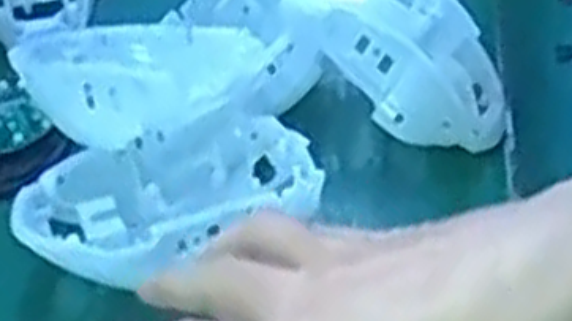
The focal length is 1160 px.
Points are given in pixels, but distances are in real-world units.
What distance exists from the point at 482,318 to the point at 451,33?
218 mm

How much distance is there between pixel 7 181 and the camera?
1.608 ft

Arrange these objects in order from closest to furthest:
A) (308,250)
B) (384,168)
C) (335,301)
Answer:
1. (335,301)
2. (308,250)
3. (384,168)

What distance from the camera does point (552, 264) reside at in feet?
0.927

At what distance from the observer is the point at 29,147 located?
0.500 metres

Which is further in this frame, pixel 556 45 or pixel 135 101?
pixel 556 45

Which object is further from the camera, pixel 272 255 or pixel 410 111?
pixel 410 111

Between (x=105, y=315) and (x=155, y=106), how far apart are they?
3.13 inches

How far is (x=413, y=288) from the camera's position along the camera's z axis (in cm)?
29.8

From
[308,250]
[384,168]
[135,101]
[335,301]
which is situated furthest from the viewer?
[384,168]

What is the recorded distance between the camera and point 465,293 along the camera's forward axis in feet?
0.948

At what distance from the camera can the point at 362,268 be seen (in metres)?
0.319

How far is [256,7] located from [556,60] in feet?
0.457

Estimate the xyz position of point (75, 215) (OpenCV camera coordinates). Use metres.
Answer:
(-0.080, 0.021, 0.449)

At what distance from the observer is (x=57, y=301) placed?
17.58 inches

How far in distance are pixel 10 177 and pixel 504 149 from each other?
8.17 inches

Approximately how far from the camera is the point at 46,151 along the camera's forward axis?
0.495 m

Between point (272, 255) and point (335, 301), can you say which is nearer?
point (335, 301)

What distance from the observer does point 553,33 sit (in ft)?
1.769

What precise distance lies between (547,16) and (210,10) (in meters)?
0.160

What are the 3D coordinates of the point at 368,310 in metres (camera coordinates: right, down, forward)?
(0.022, 0.039, 0.302)

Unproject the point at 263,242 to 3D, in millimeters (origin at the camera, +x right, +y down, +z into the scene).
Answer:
(-7, 25, 359)
